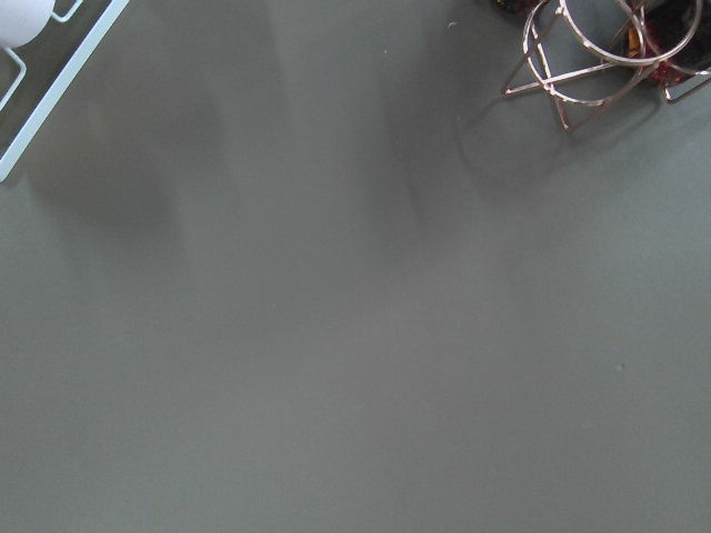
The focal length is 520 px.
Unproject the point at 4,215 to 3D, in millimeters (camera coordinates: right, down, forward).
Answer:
(-263, -40, 385)

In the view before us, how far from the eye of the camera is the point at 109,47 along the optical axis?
15.75 inches

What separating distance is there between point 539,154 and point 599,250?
87 mm

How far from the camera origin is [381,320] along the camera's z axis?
38.6 centimetres

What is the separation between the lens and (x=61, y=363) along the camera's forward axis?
1.234 ft

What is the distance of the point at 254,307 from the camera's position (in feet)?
1.261

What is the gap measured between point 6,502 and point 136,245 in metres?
0.204

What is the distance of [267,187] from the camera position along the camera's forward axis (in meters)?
0.393

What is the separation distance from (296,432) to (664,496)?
0.908 feet

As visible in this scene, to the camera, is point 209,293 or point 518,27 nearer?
point 209,293

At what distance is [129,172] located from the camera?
39.1 cm

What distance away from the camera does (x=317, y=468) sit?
1.229ft

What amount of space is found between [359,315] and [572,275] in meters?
0.166

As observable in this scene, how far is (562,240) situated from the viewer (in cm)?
39.7

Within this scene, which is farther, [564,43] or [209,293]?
[564,43]

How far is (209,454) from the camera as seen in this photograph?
1.224 ft

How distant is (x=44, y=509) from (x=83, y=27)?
359 millimetres

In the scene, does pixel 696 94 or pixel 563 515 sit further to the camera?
pixel 696 94

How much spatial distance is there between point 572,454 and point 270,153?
319 millimetres

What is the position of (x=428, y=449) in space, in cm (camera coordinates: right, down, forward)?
(5.3, 13.2, 37.8)

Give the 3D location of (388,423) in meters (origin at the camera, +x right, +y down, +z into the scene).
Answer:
(0.024, 0.113, 0.379)
